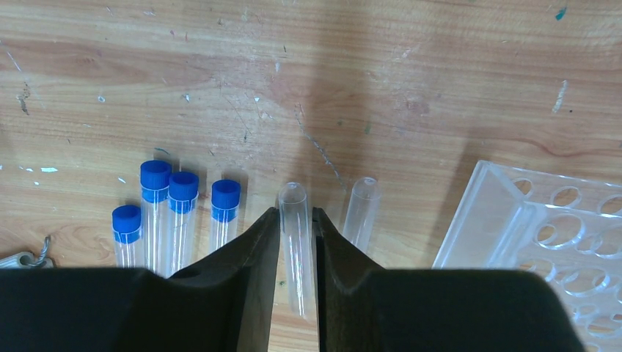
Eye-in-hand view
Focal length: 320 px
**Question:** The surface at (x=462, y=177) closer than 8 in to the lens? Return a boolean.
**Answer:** True

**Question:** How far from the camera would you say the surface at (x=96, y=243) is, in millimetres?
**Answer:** 176

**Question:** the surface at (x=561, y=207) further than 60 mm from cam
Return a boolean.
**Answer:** True

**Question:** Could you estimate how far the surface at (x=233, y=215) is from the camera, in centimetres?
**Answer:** 14.7

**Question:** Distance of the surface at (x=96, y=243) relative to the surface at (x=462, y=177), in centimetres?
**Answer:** 19.4

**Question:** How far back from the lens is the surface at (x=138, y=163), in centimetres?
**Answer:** 14.8

